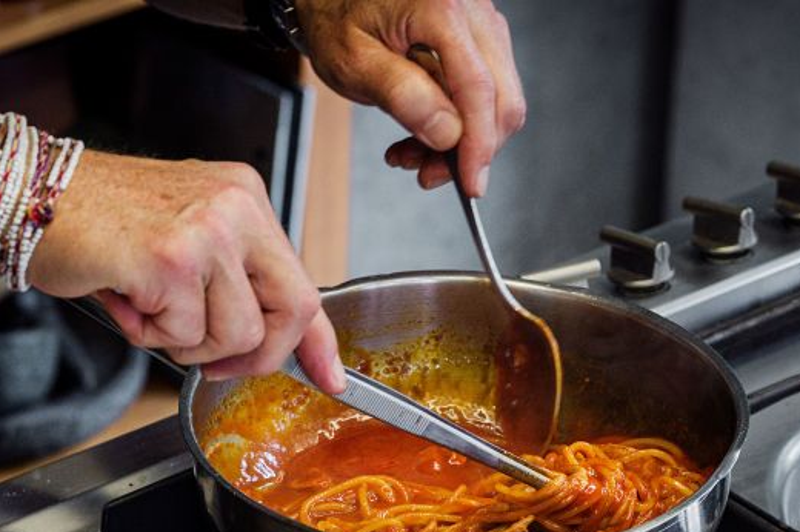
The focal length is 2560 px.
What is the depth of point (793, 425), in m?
1.282
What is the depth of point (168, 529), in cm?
116.1
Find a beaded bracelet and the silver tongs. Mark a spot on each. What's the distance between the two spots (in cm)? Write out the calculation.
Beaded bracelet: at (2, 194), depth ≈ 102.2 cm
Silver tongs: at (420, 422), depth ≈ 111.0 cm
Difference across the image ≈ 19.0 cm
Depth difference = 111.0 - 102.2 = 8.8 cm
Total distance = sqrt(difference across the image^2 + depth difference^2) = sqrt(19.0^2 + 8.8^2) = 20.9 cm
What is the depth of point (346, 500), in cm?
117.7
